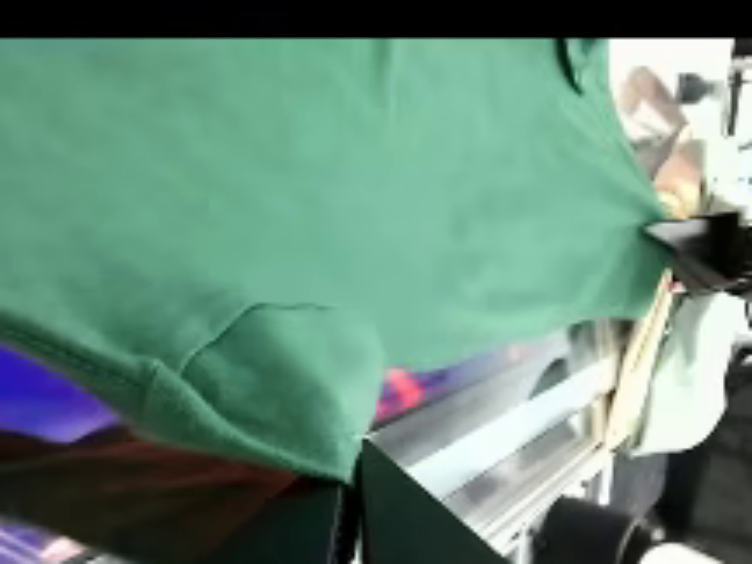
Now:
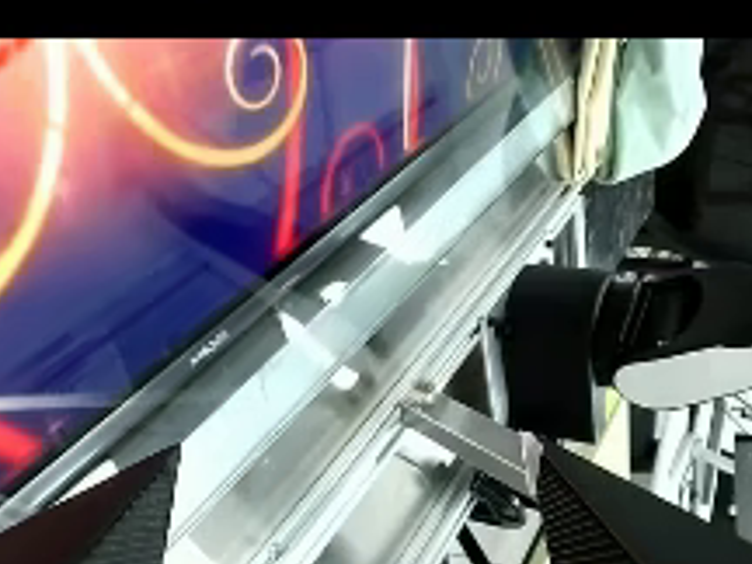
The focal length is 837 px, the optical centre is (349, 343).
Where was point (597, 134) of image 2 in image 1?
[633, 404]
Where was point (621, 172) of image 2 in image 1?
[645, 445]
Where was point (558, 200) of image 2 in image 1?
[591, 453]
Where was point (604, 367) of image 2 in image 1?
out of view
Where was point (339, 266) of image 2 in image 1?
[428, 437]
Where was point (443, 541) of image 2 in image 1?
out of view
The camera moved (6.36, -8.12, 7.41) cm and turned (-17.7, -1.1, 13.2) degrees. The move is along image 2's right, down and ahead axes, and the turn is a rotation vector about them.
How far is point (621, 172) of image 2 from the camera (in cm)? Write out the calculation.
In image 1: (645, 445)
Lens distortion: small
Corrected for the turn = (645, 445) rotated by (17.7, 1.1, -13.2) degrees = (656, 111)
Parallax in y = 111 - 172 = -61 px
Pixels from centre = 111 - 343 = -232 px
Depth = (focal length * move down - pixels from centre * move ahead) / parallax = (837 * (-8.12) - (-232) * 7.41) / (-61) = (-6796.44 - (-1719.12)) / (-61) = -5077.32 / (-61) = 83.2 cm
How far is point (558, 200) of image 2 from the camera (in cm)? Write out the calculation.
In image 1: (591, 453)
Lens distortion: small
Corrected for the turn = (591, 453) rotated by (17.7, 1.1, -13.2) degrees = (602, 132)
Parallax in y = 132 - 200 = -68 px
Pixels from centre = 132 - 343 = -211 px
Depth = (focal length * move down - pixels from centre * move ahead) / parallax = (837 * (-8.12) - (-211) * 7.41) / (-68) = (-6796.44 - (-1563.51)) / (-68) = -5232.93 / (-68) = 77.0 cm
